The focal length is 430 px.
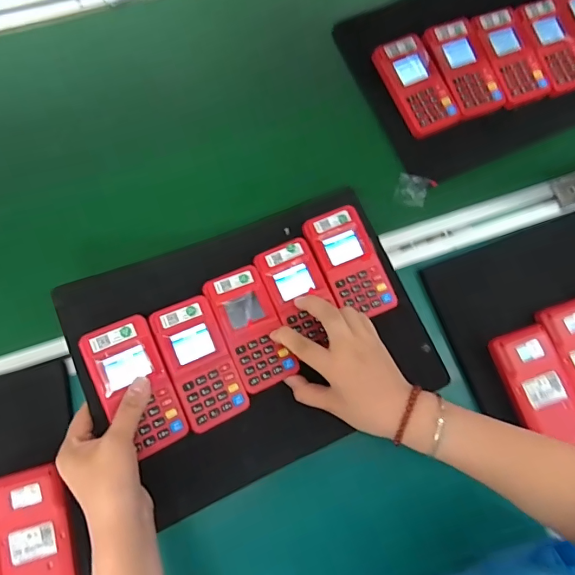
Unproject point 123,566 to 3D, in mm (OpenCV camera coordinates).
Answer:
(-125, 210, 330)

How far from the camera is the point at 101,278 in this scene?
1.399 feet

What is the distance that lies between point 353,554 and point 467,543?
4.28 inches

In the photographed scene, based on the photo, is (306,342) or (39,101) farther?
(39,101)

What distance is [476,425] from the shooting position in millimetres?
370

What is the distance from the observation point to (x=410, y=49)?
0.52 m

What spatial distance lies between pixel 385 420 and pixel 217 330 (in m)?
0.18

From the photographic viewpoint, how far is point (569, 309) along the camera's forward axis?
1.551 feet

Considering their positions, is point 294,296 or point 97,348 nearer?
point 97,348

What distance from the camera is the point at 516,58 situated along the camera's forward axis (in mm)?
535

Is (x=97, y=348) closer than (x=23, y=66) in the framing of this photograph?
Yes

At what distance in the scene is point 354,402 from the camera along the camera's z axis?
40.2 centimetres

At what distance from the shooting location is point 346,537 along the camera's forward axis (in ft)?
1.48

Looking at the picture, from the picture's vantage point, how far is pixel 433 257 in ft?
1.72

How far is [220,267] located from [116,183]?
0.21 m

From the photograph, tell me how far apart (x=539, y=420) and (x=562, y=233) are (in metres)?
0.24

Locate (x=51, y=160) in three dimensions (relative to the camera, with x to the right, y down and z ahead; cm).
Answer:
(-30.8, -16.6, 53.5)

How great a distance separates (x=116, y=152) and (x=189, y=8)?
0.21 metres

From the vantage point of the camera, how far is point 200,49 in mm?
571

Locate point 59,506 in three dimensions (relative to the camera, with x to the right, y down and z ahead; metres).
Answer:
(-0.216, 0.206, 0.406)

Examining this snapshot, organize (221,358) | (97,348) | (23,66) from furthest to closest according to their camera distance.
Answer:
(23,66)
(221,358)
(97,348)

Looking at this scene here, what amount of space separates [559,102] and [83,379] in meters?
0.62

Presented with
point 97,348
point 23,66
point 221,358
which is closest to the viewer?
point 97,348
